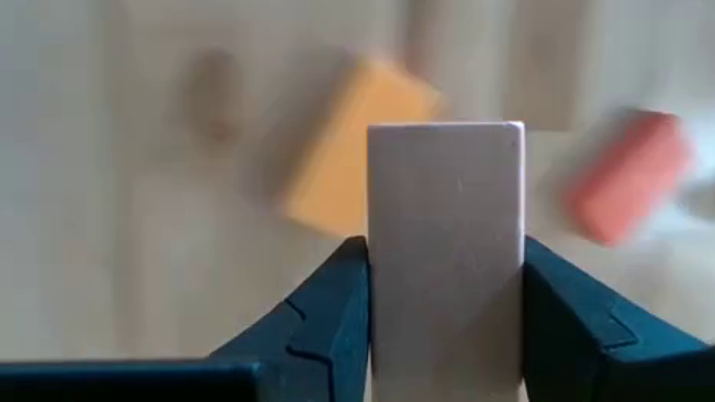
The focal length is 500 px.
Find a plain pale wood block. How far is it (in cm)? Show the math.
Pixel: (445, 257)
Edge pixels: (372, 282), (521, 282)
Size in the image = 521 − 372 = 149 px
Actual size ≈ 2.7 cm
Distance from the camera = focal length × actual size / size in the image = 500 × 2.7 / 149 = 9.1 cm
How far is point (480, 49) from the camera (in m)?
0.194
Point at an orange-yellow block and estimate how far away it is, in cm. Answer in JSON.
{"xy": [349, 149], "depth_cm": 16.9}
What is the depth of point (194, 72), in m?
0.160
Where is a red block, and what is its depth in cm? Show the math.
Pixel: (630, 173)
Edge pixels: (576, 229), (681, 124)
Size in the image = √((681 − 576)² + (229 − 124)²) = 148 px
Actual size ≈ 6.6 cm
Distance from the camera = focal length × actual size / size in the image = 500 × 6.6 / 148 = 22.3 cm
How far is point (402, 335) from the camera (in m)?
0.091
